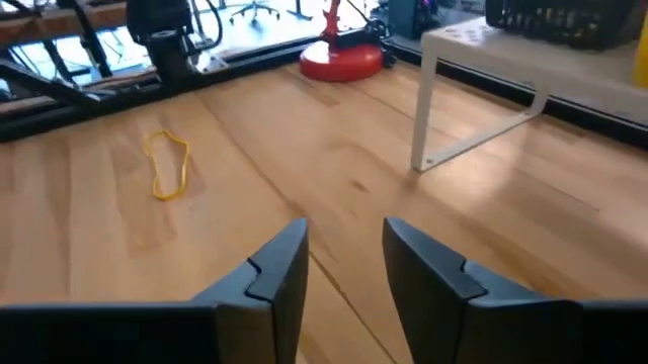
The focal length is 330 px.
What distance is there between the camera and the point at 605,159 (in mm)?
338

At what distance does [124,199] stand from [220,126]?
157 millimetres

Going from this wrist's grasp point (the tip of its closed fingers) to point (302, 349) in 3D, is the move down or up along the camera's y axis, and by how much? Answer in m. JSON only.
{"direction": "down", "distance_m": 0.090}

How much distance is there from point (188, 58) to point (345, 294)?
0.475 metres

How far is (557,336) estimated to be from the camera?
4.1 centimetres

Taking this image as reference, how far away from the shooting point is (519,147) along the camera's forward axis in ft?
1.195

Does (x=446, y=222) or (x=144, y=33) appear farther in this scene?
(x=144, y=33)

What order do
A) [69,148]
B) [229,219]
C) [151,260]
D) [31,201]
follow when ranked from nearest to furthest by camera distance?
1. [151,260]
2. [229,219]
3. [31,201]
4. [69,148]

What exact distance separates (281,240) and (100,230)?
296mm

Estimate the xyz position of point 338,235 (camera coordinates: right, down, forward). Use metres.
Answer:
(0.014, 0.047, 0.283)

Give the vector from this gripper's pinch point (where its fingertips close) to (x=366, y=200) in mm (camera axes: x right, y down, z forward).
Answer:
(31, 1, 205)

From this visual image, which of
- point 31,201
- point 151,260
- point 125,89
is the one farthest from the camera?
point 125,89

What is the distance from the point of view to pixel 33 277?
0.267m

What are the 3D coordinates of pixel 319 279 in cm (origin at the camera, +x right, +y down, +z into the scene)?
(-0.2, 7.5, 25.0)

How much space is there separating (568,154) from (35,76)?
66.9cm

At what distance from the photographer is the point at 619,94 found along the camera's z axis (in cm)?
17.0

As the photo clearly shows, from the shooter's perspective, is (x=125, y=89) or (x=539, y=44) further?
(x=125, y=89)

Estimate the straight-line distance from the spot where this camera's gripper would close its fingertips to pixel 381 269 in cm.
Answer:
15.6

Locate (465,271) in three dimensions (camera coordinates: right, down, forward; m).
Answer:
(0.031, 0.019, 0.070)

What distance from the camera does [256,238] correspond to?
286 mm

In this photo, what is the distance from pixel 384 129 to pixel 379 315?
0.246 m

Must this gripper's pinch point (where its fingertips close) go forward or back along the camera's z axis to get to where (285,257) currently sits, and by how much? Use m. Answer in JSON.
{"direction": "back", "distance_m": 0.033}

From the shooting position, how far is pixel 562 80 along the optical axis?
0.624 ft

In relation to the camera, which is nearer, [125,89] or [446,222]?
[446,222]

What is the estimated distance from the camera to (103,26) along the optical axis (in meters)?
1.244

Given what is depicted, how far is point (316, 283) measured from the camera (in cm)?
24.7

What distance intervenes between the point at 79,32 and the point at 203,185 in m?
1.288
